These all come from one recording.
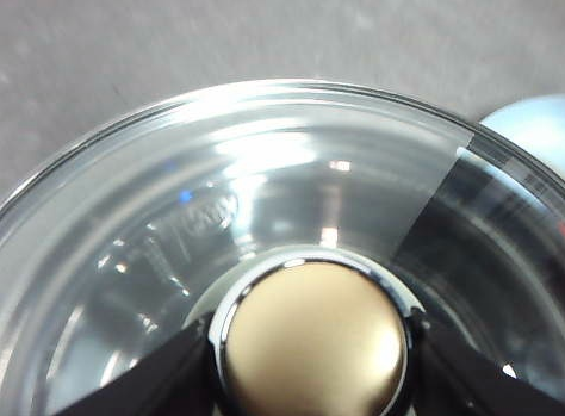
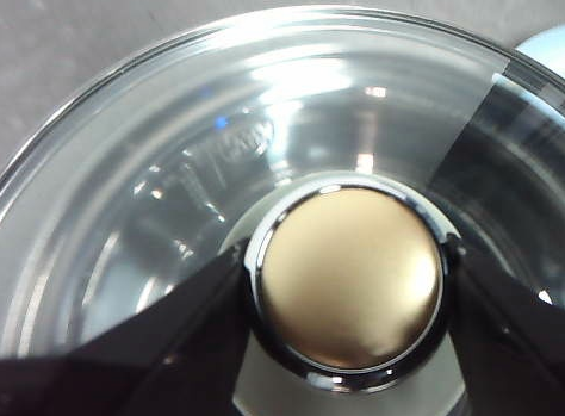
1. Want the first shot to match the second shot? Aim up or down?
Down
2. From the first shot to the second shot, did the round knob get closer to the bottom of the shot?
No
